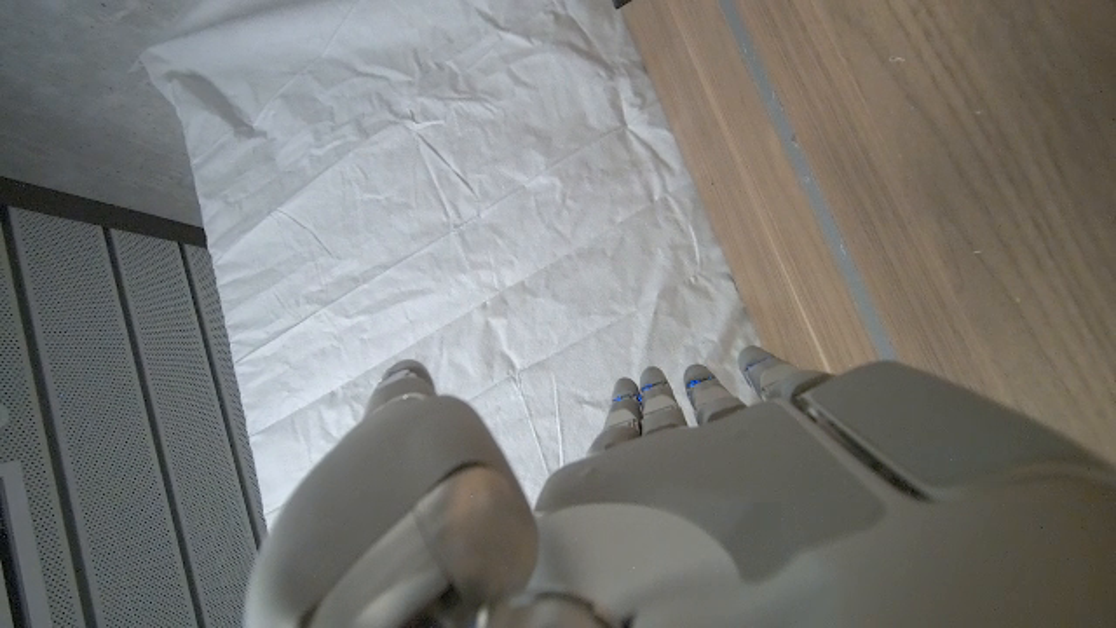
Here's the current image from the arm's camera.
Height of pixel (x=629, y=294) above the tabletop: 5.3 in
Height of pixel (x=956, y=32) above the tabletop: 0.0 in
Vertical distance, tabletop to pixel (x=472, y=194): 11.9 in
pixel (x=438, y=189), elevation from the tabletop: 13.9 in
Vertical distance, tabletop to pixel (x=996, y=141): 0.0 in
